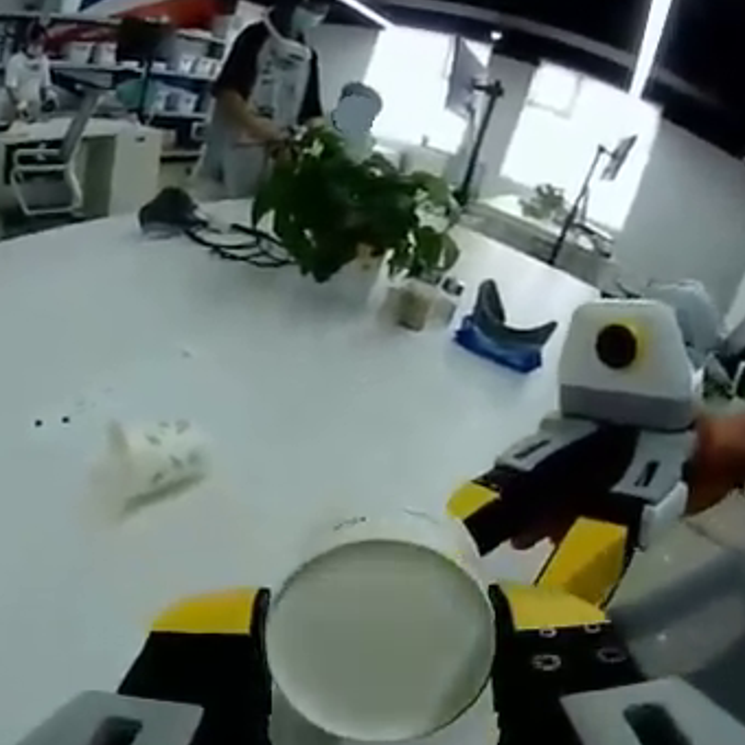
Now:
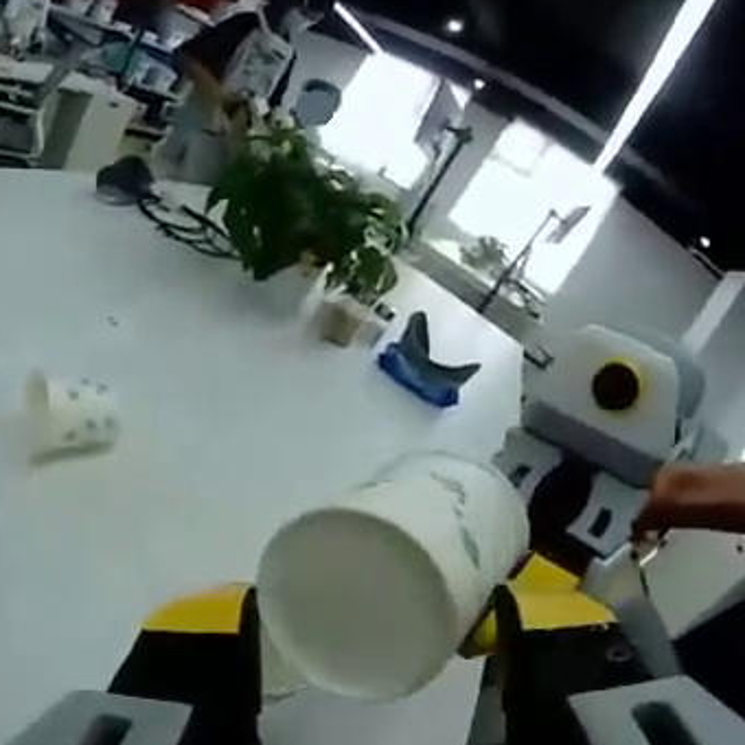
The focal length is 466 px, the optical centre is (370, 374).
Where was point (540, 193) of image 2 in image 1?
[584, 131]
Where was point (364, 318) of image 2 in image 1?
[434, 297]
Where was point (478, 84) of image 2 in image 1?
[495, 36]
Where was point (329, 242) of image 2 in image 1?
[382, 229]
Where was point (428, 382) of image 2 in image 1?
[508, 349]
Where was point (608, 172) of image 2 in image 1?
[645, 96]
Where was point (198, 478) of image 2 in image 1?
[291, 493]
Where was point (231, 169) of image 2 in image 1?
[270, 179]
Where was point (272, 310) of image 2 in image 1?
[342, 306]
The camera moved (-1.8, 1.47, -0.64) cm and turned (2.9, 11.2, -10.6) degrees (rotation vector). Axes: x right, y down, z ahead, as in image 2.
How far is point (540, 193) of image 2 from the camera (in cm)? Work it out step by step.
Match in image 1: (584, 131)
Lens distortion: too large to triangulate
Depth by eye ≈ 515.9 cm
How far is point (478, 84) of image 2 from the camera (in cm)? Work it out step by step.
Match in image 1: (495, 36)
Lens distortion: too large to triangulate
Depth by eye ≈ 484.8 cm
